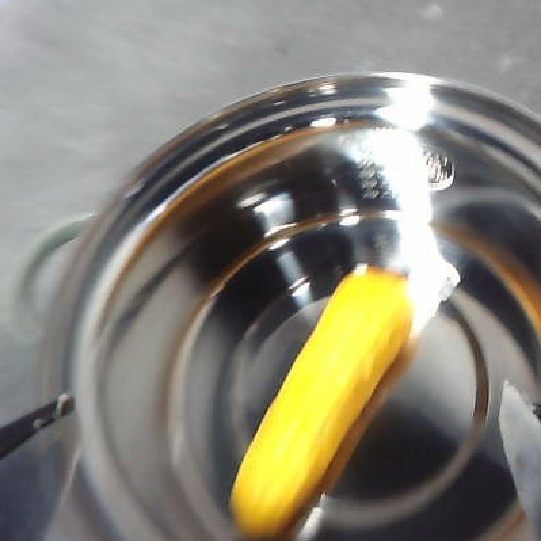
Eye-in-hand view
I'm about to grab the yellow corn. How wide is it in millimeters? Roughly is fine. 35 millimetres
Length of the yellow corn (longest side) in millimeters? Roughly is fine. 132 millimetres
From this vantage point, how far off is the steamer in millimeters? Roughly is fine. 292 millimetres
